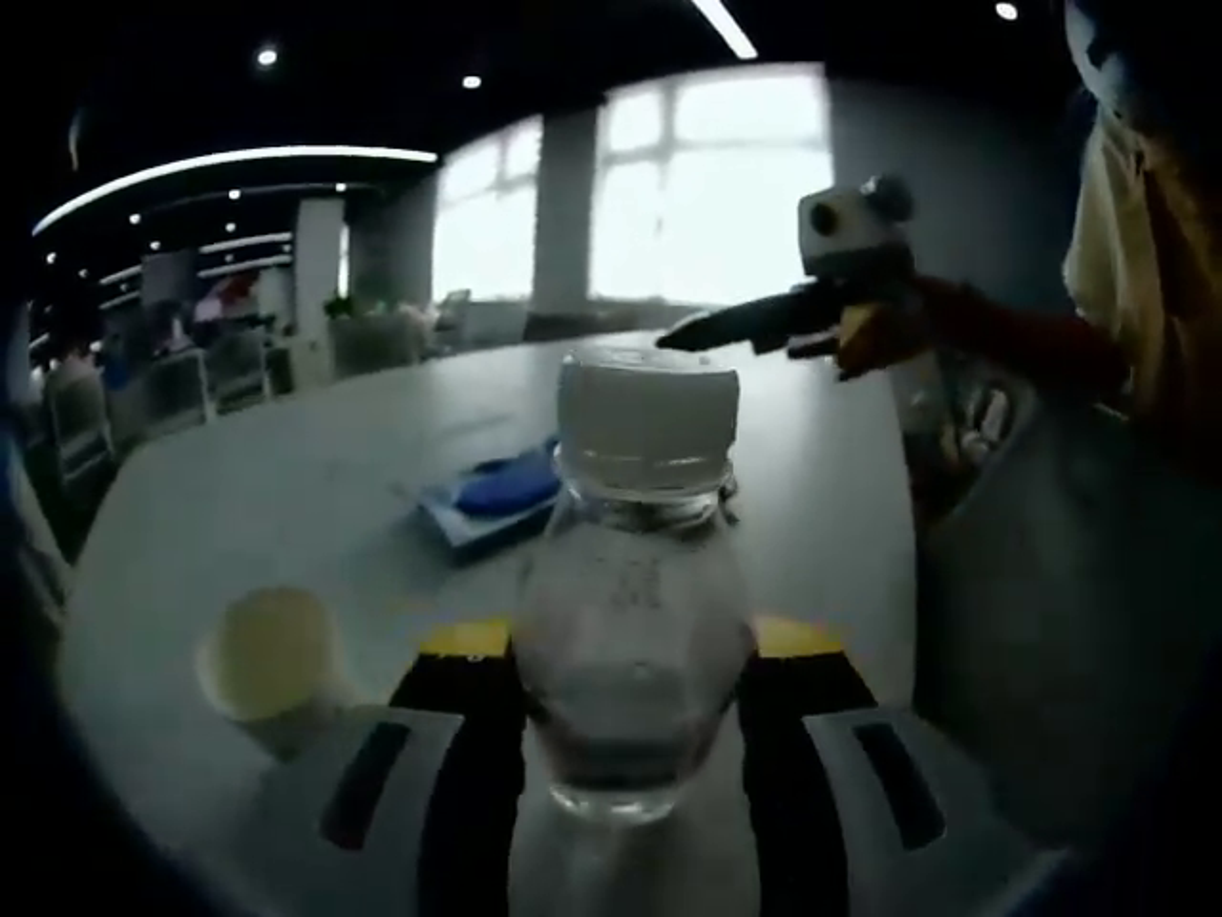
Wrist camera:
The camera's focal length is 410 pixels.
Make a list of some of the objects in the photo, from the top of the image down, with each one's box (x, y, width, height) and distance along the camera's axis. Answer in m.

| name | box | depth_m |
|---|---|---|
| chair | [453, 300, 76, 52] | 2.614 |
| chair | [328, 313, 96, 67] | 1.596 |
| blue object | [453, 439, 106, 79] | 0.361 |

